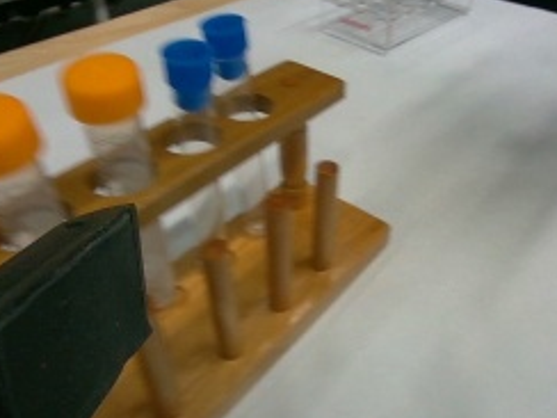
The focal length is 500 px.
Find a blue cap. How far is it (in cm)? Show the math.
Location: (188, 55)
Endpoints: (187, 39), (187, 108)
Size in pixels = 108 - 39 = 69 px
True size ≈ 2.2 cm
Distance = focal length * true size / size in pixels = 500 * 2.2 / 69 = 15.9 cm
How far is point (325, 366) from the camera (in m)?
0.210
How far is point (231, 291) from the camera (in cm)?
17.0
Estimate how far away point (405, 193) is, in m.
0.300
